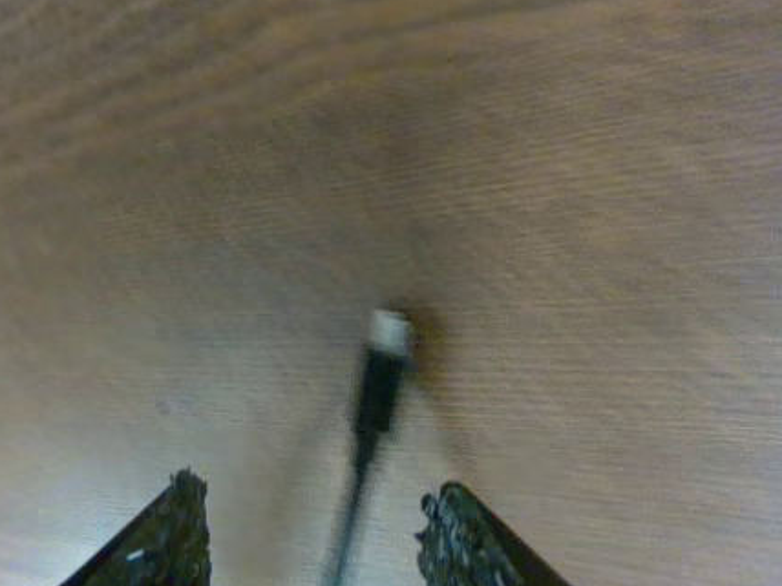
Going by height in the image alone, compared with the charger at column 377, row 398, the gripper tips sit lower.
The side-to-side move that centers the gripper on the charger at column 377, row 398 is 1.1 cm to the right.
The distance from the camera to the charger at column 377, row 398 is 12.6 cm.
